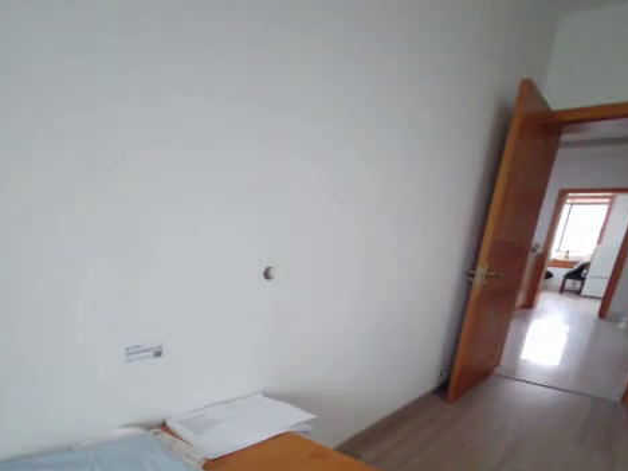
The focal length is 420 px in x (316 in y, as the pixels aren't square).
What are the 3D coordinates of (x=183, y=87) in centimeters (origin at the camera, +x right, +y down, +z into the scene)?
(-45.8, -65.3, 164.7)

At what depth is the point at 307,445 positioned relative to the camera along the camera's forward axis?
763mm

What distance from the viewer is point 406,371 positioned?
1807mm

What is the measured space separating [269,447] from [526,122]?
196.7 centimetres

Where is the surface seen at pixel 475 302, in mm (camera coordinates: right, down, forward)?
(803, 450, 2047)

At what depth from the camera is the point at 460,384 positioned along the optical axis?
2141 millimetres

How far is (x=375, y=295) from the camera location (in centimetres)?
176.9

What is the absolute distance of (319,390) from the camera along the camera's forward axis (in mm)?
1545

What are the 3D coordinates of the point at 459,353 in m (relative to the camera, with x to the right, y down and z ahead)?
(0.772, 0.826, 2.097)

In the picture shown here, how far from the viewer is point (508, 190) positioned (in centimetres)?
200.7

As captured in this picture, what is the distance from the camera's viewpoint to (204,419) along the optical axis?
2.893ft

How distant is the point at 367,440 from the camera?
1.56 meters

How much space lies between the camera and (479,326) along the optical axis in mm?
2140
